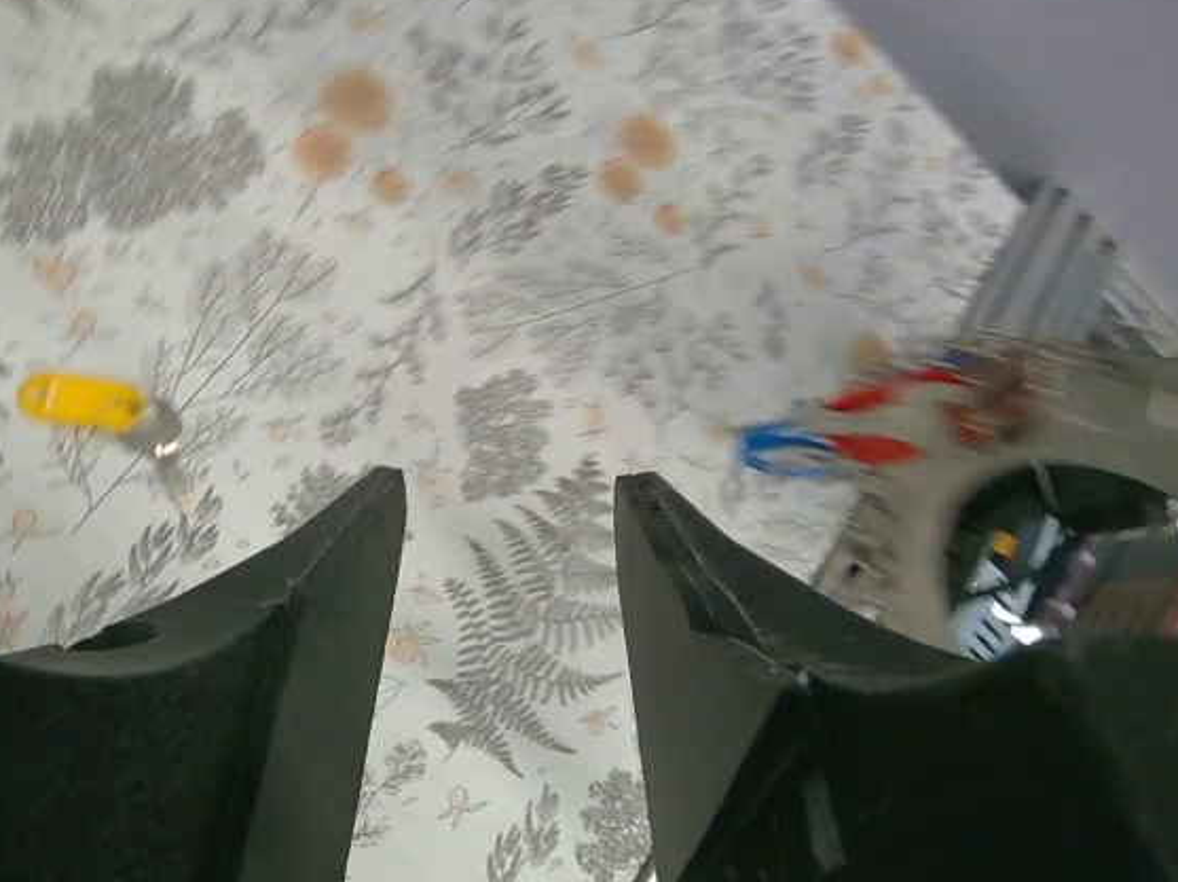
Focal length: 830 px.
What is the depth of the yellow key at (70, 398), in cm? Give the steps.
True size ≈ 5.0 cm
Edges: (20, 389), (142, 412)
Apparent size = sqrt((142 - 20)^2 + (412 - 389)^2) = 124 px
Depth = focal length * true size / apparent size = 830 * 5.0 / 124 = 33.5 cm
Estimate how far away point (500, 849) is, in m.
0.36
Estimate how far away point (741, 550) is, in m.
0.10
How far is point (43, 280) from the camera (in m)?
0.36
